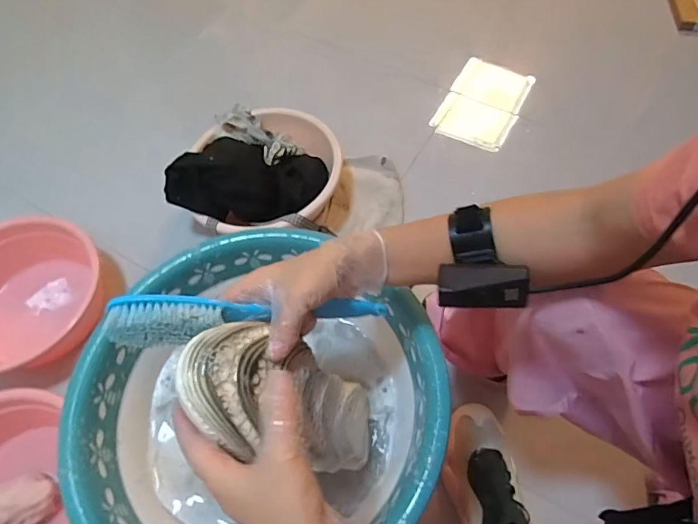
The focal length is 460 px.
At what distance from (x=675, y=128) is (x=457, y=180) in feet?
2.19

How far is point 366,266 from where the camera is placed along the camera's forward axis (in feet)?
1.31

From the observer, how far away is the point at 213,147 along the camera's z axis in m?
0.92

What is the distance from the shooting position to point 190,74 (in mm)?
1987

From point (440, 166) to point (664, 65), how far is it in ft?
2.28

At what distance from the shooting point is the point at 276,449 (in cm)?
28.8

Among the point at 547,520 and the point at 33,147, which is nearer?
the point at 547,520

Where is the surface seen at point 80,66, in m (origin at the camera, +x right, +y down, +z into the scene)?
(-1.059, -0.773, 1.871)

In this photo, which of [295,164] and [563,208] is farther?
[295,164]

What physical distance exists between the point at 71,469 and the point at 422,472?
319mm

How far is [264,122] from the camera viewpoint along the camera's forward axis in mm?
1010

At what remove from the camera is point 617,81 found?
1334 millimetres

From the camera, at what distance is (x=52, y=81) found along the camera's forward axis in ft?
6.02

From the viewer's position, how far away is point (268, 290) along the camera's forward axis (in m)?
0.40

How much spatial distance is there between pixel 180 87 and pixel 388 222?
1.48 meters

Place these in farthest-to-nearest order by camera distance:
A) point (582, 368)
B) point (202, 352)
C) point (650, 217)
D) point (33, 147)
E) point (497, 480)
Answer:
1. point (33, 147)
2. point (497, 480)
3. point (582, 368)
4. point (202, 352)
5. point (650, 217)

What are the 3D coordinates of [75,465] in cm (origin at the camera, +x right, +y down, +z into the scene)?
(-25.1, 18.7, 43.4)

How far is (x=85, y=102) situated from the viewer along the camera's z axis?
1913 mm

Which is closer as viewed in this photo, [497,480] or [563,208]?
[563,208]

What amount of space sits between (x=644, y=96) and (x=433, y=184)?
683mm

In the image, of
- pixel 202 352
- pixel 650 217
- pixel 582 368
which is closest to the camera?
pixel 650 217

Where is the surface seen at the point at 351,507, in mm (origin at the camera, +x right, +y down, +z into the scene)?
(4, 262, 493)

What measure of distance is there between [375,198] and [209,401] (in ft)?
2.37
